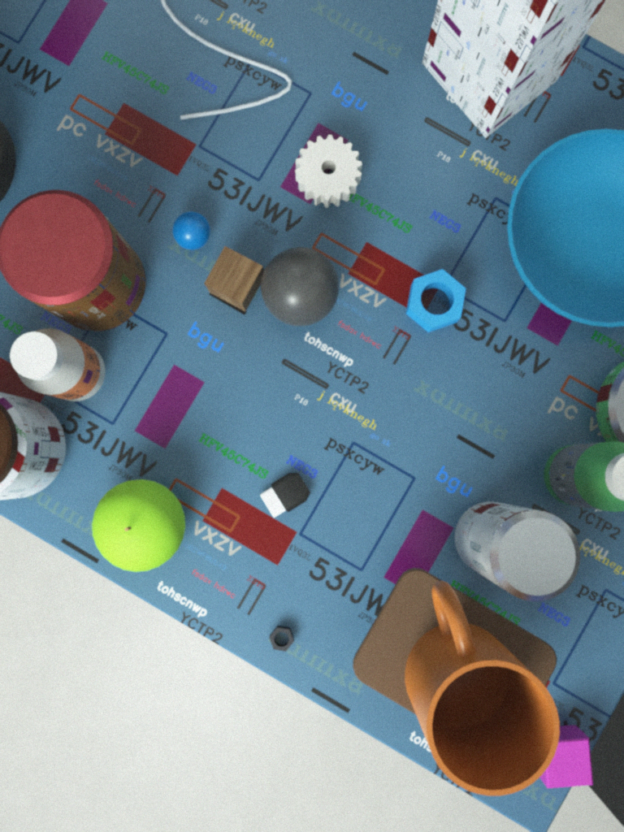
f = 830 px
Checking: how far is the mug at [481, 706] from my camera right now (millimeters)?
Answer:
537
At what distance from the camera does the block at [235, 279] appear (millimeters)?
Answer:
601
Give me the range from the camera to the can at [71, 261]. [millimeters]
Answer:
522
